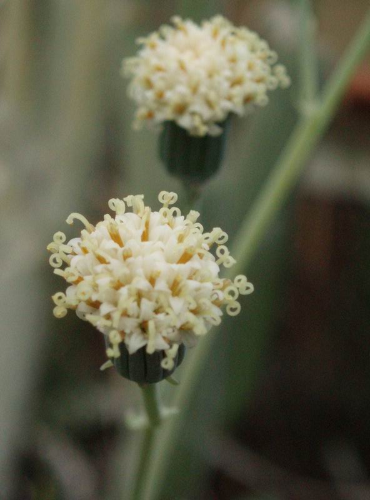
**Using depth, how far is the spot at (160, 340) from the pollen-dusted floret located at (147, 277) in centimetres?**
0.5 centimeters

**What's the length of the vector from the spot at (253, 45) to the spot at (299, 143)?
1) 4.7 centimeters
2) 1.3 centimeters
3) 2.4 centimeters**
2

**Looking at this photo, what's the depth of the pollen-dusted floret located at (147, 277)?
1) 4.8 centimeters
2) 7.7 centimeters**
2

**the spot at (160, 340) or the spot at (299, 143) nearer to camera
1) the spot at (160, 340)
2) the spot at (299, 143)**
1

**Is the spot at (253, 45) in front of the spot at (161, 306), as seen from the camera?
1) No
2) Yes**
1

